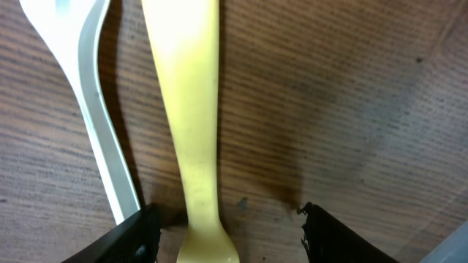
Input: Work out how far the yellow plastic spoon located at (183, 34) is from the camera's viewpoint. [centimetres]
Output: Approximately 7.1 cm.
